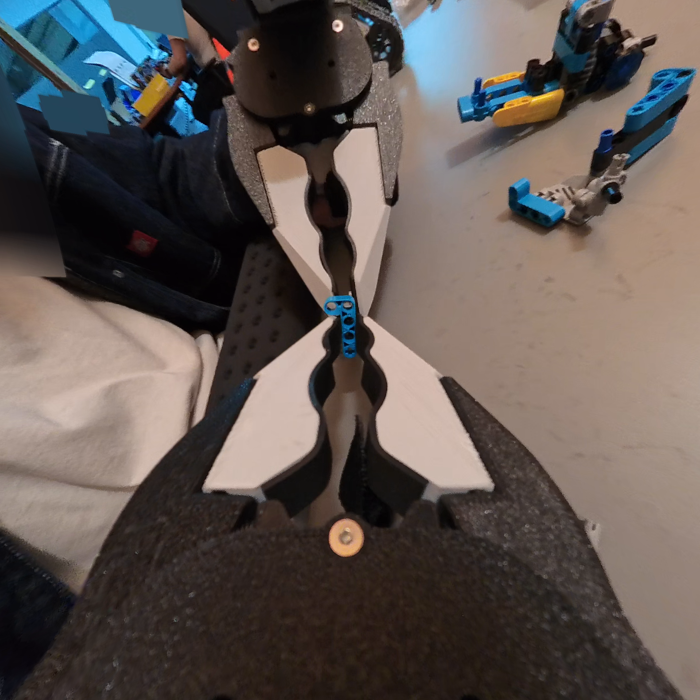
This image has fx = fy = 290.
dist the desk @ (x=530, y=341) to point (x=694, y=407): 57 millimetres
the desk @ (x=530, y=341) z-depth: 141 millimetres
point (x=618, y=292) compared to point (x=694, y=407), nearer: point (x=694, y=407)
